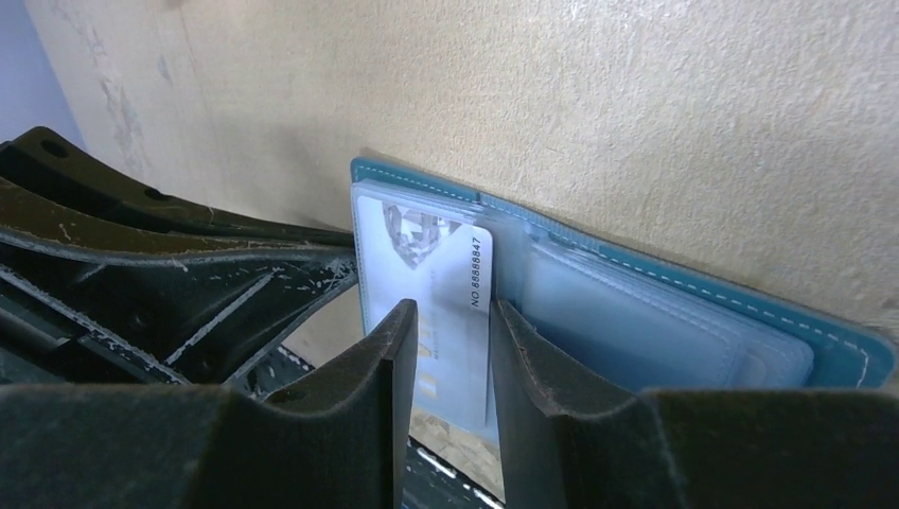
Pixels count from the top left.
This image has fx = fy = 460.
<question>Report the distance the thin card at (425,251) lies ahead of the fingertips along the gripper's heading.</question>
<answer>1.5 cm</answer>
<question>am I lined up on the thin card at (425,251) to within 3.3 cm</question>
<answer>yes</answer>
